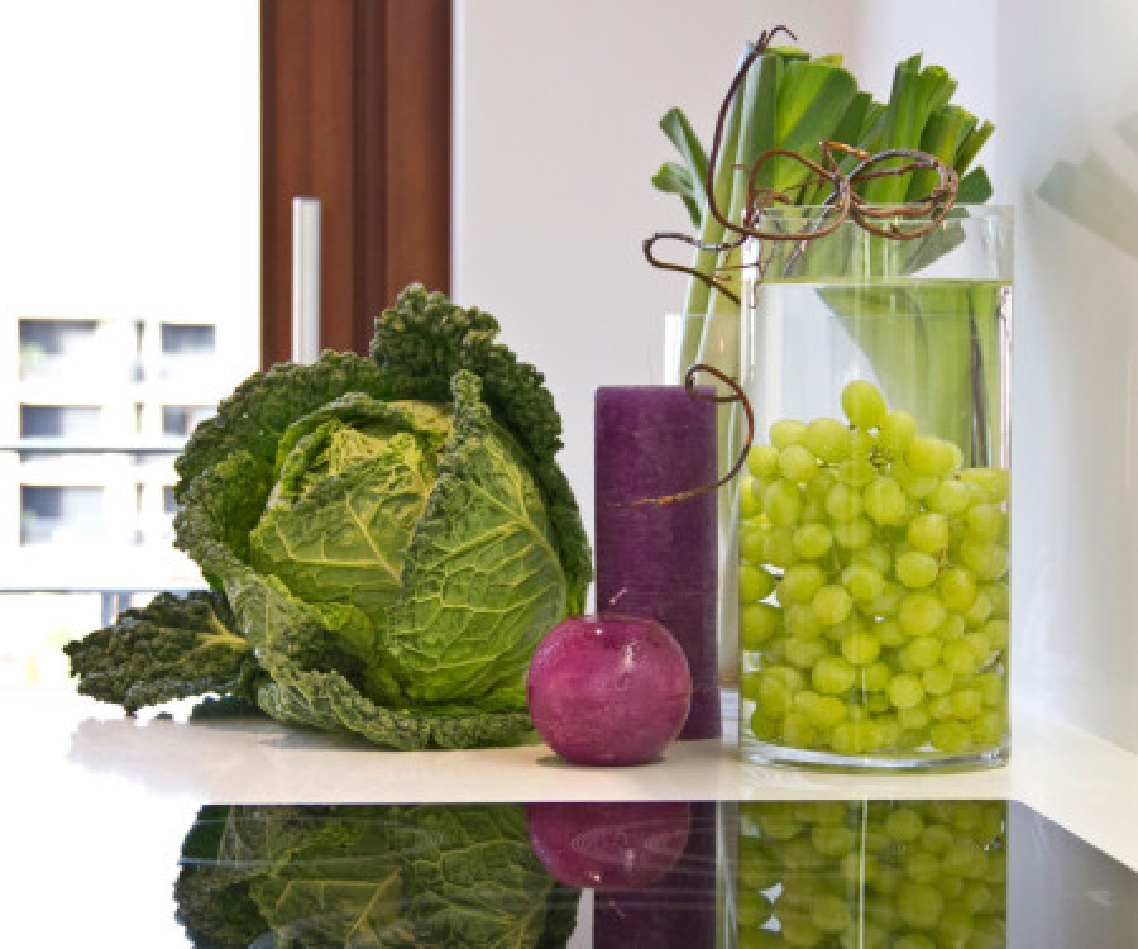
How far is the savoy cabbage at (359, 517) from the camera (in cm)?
163.6
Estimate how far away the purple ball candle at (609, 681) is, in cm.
155.0
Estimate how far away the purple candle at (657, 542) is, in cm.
163.2
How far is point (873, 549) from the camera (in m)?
1.497
